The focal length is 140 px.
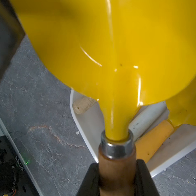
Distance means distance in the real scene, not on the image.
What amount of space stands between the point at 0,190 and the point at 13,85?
24.4 centimetres

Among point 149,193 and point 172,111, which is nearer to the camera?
point 149,193

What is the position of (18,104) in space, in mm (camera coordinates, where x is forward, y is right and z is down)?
(410, -212, 16)

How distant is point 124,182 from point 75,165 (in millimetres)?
243

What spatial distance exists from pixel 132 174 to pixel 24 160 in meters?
0.375

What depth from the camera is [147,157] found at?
0.155 metres

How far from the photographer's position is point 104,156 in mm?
70

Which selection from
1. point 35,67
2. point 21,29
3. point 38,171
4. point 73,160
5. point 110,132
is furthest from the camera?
point 35,67

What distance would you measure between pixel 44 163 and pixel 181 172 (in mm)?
284

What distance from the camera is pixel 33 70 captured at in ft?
1.299

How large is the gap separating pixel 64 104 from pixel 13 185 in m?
0.213

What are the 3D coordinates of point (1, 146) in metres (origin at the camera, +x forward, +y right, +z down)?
(0.410, -0.254, 0.119)

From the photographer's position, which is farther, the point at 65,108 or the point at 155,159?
the point at 65,108

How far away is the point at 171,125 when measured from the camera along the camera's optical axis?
0.560 feet

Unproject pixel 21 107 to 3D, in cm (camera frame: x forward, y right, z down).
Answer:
(40.3, -20.2, 2.2)

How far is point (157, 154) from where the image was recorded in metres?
0.168

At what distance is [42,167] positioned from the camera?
33.7 centimetres

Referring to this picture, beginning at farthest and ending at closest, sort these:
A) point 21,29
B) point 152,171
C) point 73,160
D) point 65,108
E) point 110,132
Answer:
point 65,108
point 73,160
point 152,171
point 110,132
point 21,29

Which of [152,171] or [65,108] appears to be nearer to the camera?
[152,171]

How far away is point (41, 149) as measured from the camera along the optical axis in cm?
34.5

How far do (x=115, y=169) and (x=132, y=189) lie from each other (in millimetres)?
17

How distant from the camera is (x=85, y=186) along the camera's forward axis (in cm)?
7.4

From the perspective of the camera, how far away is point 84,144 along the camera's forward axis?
28.3cm
